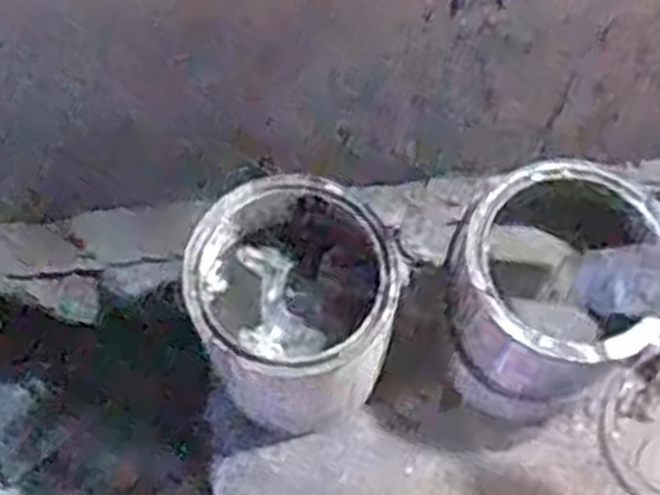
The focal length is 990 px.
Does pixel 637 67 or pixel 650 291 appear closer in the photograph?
pixel 650 291

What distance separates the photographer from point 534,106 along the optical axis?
2.876ft

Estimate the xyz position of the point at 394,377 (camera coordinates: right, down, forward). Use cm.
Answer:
(6.0, 12.1, 91.5)

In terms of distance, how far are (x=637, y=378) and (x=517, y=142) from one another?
24.3 cm

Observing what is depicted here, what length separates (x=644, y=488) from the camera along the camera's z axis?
89.8 cm

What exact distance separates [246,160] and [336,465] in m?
0.290

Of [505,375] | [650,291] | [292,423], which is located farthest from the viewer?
[292,423]

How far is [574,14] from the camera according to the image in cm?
78.1

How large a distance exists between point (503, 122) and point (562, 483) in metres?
0.332

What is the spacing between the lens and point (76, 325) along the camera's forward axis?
1035mm

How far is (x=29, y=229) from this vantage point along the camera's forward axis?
0.981 metres

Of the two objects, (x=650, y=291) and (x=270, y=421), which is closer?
(x=650, y=291)

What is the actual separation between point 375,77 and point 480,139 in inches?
6.04

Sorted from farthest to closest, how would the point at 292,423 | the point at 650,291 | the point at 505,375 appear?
the point at 292,423 → the point at 505,375 → the point at 650,291

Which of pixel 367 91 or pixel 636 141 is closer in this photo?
pixel 367 91

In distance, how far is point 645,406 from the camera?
0.909 metres

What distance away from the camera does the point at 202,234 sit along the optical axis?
2.526 ft

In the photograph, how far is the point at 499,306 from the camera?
0.751m

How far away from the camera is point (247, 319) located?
84.1 cm

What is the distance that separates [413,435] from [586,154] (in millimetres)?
312

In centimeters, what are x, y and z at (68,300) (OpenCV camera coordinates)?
(-27.2, 5.5, 101.8)

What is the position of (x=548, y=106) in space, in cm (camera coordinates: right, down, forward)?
(19.2, -12.4, 88.2)

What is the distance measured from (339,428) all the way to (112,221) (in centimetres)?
30.3
